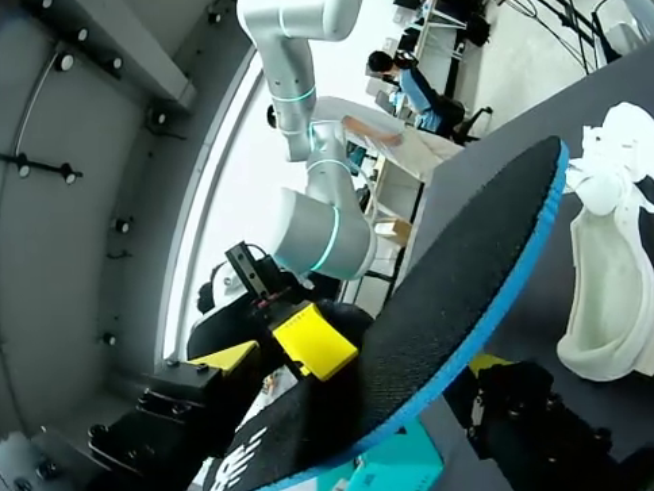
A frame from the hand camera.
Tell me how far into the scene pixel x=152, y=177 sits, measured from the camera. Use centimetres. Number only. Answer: 282.4
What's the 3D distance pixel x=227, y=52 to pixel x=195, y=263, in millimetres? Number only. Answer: 2650
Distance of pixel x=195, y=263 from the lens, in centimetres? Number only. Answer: 330.2
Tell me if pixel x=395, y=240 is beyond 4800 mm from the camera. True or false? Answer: false
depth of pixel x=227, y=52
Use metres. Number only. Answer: 2.770
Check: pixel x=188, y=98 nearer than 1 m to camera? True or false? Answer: false
